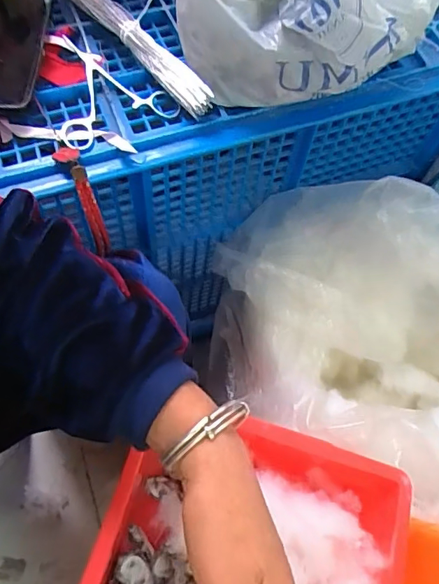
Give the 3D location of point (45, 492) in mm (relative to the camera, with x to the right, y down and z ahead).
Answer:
(-280, 323, 767)

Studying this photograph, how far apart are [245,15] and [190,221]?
0.22m

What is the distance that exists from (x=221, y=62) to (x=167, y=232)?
0.639ft

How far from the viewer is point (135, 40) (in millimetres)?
457

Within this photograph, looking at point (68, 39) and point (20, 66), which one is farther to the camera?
point (20, 66)

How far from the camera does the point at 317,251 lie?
512mm

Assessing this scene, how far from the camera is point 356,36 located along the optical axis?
393 mm

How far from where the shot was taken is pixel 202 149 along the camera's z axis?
17.28 inches

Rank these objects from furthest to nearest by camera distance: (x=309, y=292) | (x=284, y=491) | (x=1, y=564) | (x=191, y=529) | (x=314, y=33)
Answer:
(x=1, y=564), (x=309, y=292), (x=284, y=491), (x=314, y=33), (x=191, y=529)

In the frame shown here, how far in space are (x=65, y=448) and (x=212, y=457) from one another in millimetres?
610

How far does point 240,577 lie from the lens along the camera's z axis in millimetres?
253

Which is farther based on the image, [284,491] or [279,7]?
[284,491]

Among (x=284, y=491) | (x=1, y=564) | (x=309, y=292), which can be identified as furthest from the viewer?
(x=1, y=564)

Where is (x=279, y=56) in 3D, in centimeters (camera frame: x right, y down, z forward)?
(5.0, -19.8, 40.4)

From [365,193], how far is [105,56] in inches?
11.48

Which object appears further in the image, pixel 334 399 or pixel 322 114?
pixel 334 399

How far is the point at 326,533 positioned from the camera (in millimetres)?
402

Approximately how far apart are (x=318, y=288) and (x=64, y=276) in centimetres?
29.2

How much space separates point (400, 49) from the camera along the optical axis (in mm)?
426

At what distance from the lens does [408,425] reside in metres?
0.52

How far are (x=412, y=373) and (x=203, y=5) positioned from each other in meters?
0.46

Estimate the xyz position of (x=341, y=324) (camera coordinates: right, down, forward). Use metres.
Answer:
(0.138, 0.037, 0.553)

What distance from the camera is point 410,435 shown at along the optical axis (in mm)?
513
